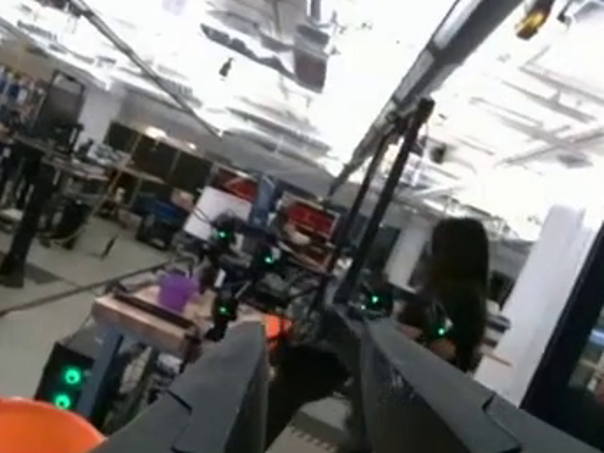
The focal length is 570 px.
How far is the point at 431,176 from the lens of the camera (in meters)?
5.91

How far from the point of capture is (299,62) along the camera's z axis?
5511 millimetres

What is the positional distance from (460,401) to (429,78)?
10.636 feet

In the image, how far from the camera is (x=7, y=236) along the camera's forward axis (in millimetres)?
5400

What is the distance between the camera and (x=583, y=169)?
5.34 meters

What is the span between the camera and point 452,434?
0.07 meters

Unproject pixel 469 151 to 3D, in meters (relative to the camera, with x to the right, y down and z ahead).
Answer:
(1.648, -0.733, 5.776)

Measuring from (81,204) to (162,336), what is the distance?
4279 millimetres

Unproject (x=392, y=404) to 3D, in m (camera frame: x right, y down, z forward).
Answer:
(0.014, 0.027, 0.086)

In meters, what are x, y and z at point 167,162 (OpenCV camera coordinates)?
(-1.381, -0.653, 5.789)

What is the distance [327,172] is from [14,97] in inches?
125.97

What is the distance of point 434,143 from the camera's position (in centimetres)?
584.7

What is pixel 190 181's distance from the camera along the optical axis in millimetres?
5816

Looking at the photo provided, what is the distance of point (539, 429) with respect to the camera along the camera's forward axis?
6.7 cm

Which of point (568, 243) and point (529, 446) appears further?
point (568, 243)

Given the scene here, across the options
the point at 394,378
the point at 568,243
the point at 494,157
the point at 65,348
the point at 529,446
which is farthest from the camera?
the point at 494,157

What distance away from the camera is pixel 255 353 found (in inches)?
3.44

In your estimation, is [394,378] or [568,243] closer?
[394,378]

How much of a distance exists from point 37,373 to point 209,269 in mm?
1358

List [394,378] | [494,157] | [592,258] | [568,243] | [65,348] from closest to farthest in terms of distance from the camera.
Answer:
[394,378]
[592,258]
[65,348]
[568,243]
[494,157]

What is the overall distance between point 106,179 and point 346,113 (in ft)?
8.28

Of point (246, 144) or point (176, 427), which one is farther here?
point (246, 144)

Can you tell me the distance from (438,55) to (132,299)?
185.5 centimetres
